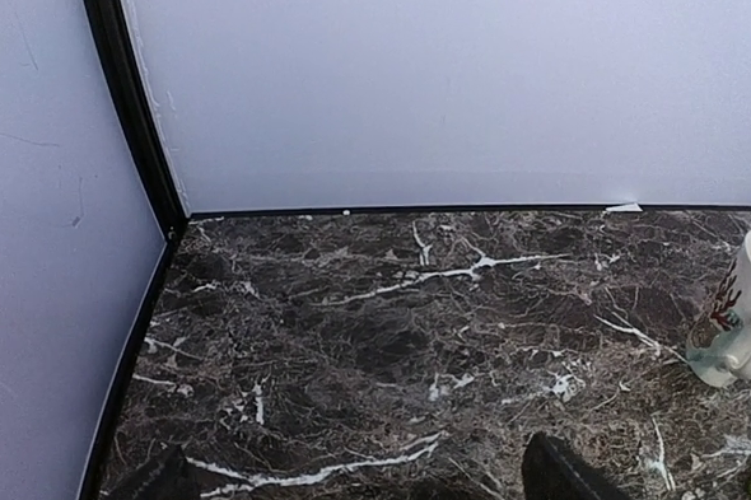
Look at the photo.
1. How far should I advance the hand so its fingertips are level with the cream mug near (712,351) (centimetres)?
17.6 centimetres
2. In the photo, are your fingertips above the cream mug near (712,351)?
No
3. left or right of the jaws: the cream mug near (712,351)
Right
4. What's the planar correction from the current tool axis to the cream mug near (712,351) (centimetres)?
Right by 33.8 centimetres; down by 13.6 centimetres
